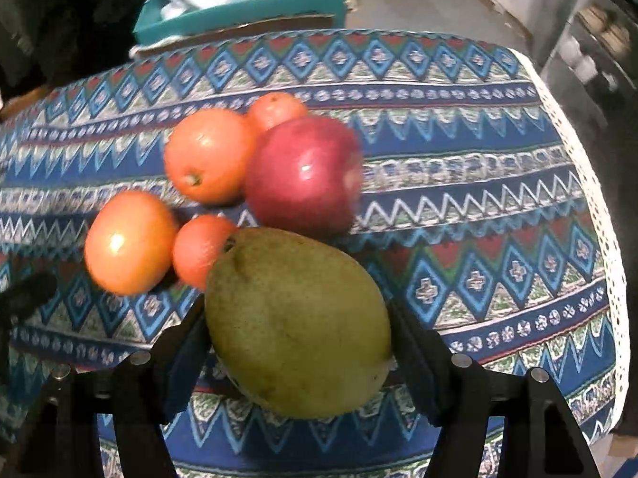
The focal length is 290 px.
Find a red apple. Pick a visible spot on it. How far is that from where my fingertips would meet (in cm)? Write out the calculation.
Where the fingertips would meet: pixel (303, 307), depth ≈ 12.9 cm
Red apple: pixel (304, 167), depth ≈ 13.4 cm
Ahead = object depth - fingertip depth = 13.4 - 12.9 = 0.5 cm
Right of the fingertips ≈ 0.0 cm
Down from the fingertips ≈ -6.4 cm
Distance = √(ahead² + right² + down²) = √(0.5² + 0.0² + (-6.4)²) = 6.4 cm
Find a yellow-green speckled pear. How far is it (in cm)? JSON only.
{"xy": [299, 325], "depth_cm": 7.9}
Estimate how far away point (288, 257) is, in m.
0.089
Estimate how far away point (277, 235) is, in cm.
9.9
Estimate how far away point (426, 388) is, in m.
0.066
